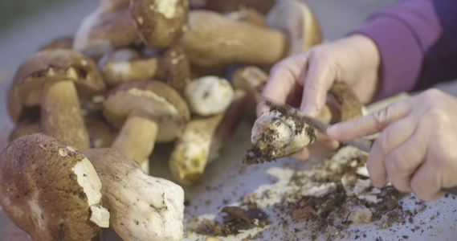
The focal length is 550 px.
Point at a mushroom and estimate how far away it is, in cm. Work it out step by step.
Position in the image: (293, 128)
Endpoints: (244, 157), (356, 96)
Size in the image = √((356 - 244)² + (157 - 96)²) = 128 px
Actual size ≈ 9.1 cm
Distance from the camera = focal length × actual size / size in the image = 550 × 9.1 / 128 = 39.1 cm
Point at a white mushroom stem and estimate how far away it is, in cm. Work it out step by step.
Position in the image: (230, 41)
Endpoints: (183, 35), (287, 48)
Size in the image = √((287 - 183)² + (48 - 35)²) = 105 px
Actual size ≈ 10.8 cm
Distance from the camera = focal length × actual size / size in the image = 550 × 10.8 / 105 = 56.6 cm
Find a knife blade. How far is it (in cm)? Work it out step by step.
Position in the image: (313, 122)
Endpoints: (256, 95), (370, 149)
Size in the image = √((370 - 256)² + (149 - 95)²) = 126 px
Actual size ≈ 9.1 cm
Distance from the camera = focal length × actual size / size in the image = 550 × 9.1 / 126 = 39.7 cm
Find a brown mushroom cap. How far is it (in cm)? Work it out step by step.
Position in the image: (56, 72)
Endpoints: (14, 79), (98, 71)
Size in the image = √((98 - 14)² + (79 - 71)²) = 84 px
Actual size ≈ 7.2 cm
Distance from the camera = focal length × actual size / size in the image = 550 × 7.2 / 84 = 47.1 cm
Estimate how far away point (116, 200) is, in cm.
39.6
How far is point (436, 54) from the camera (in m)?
0.583
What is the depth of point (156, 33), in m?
0.486
